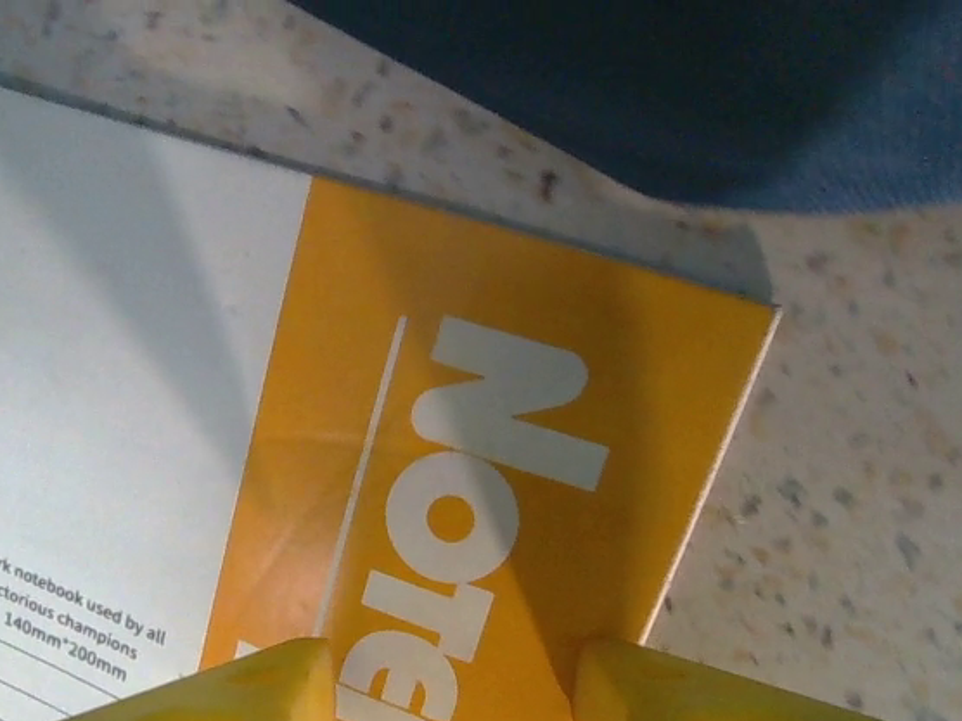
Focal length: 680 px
- Determine whether the book or the navy fabric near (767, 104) is closer to the gripper's fingertip. Answer in a sentence.
- Between the book and the navy fabric, my fingertips are closest to the book.
